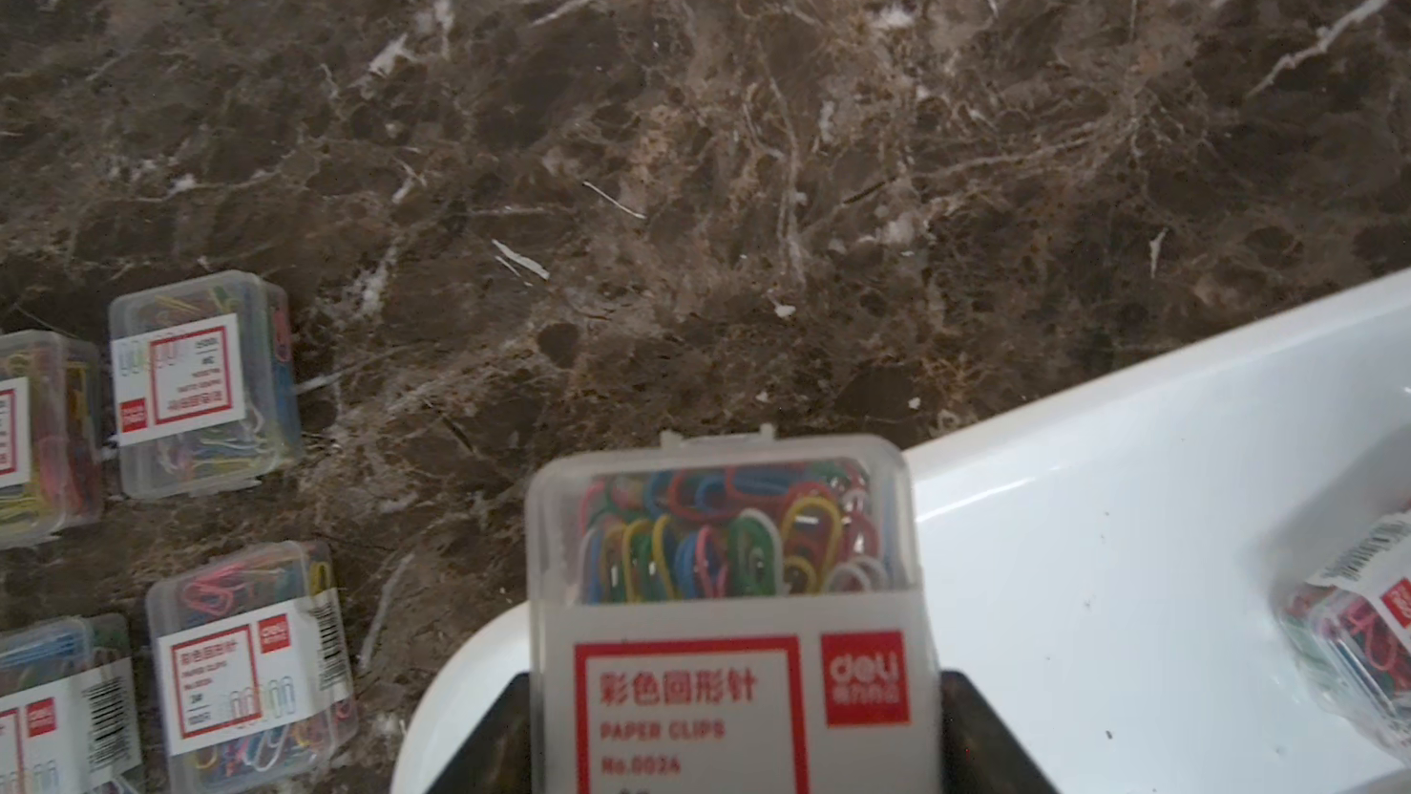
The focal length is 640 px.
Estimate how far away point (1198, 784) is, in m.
0.205
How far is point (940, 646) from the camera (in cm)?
21.5
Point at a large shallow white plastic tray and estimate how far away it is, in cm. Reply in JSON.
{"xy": [1121, 507], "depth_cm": 21.7}
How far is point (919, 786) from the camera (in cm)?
7.5
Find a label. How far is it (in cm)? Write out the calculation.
Position in the image: (179, 388)
Endpoints: (115, 394), (241, 365)
Size in pixels = sqrt((241 - 115)^2 + (394 - 365)^2) = 129 px
Real size ≈ 4.6 cm
Distance from the camera = focal length * real size / size in pixels = 640 * 4.6 / 129 = 22.8 cm
